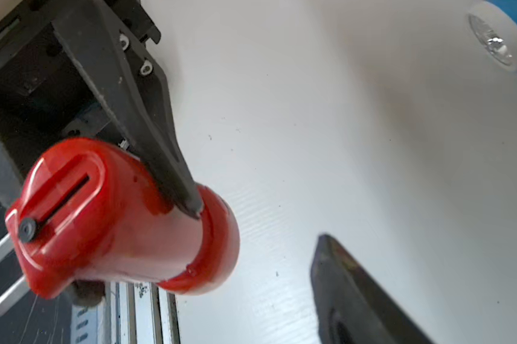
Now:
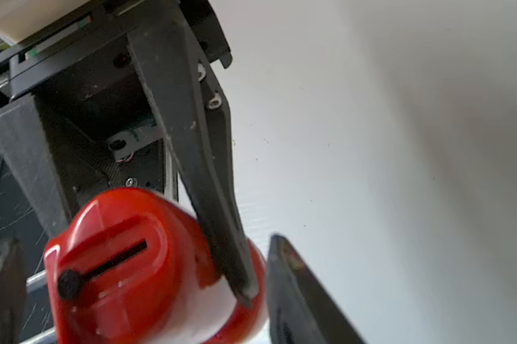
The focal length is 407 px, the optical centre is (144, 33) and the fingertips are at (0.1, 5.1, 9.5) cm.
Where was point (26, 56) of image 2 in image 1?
out of view
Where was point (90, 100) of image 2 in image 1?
[35, 94]
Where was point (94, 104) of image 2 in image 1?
[40, 98]
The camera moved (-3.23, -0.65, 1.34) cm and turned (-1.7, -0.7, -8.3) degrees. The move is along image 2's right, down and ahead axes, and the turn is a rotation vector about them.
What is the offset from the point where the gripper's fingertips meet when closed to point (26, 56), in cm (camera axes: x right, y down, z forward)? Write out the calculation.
Same point in image 1: out of view, so can't triangulate
Estimated depth ≈ 16.9 cm
Right of the camera = (x - centre x) * depth / focal length = (26 - 144) * 16.9 / 407 = -4.9 cm
Down from the camera = (y - centre y) * depth / focal length = (56 - 33) * 16.9 / 407 = 1.0 cm
Offset = (right, down, depth) - fingertips = (-4.9, 1.0, 16.9) - (0.1, 5.1, 9.5) = (-5.0, -4.1, 7.4) cm
Between the fingers? no
